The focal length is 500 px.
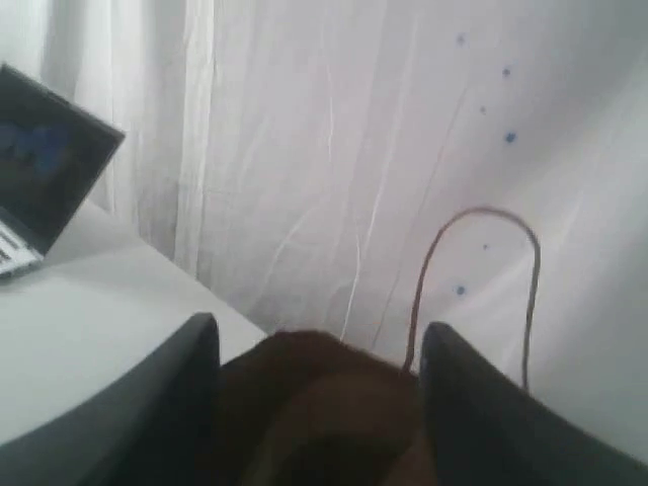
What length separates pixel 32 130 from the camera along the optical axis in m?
0.75

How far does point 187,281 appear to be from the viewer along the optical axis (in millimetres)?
719

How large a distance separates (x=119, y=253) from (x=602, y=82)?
2.104 feet

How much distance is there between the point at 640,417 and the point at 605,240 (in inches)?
7.04

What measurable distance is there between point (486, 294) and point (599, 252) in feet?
0.46

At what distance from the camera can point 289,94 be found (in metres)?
0.68

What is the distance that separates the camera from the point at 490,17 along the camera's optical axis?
47.9 cm

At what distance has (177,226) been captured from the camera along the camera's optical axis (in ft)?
3.18

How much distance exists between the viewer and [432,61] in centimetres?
53.6

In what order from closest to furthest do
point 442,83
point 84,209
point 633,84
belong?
point 633,84, point 442,83, point 84,209

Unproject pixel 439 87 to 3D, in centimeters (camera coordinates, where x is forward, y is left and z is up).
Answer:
(54.2, -12.6, 14.5)

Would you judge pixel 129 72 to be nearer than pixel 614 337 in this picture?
No

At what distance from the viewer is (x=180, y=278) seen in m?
0.72

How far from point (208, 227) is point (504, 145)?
56.7cm

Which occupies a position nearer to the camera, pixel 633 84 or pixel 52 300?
pixel 633 84

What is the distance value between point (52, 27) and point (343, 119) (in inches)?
29.25

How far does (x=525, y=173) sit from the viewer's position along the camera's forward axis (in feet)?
1.68

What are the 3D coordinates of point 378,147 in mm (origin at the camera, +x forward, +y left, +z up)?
(621, -68, 93)

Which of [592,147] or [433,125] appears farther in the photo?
[433,125]

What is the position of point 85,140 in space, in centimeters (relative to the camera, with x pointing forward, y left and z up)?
(73.0, 34.5, 11.9)

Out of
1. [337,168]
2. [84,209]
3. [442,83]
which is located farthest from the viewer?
[84,209]

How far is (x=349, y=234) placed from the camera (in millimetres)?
701

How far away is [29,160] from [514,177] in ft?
2.21
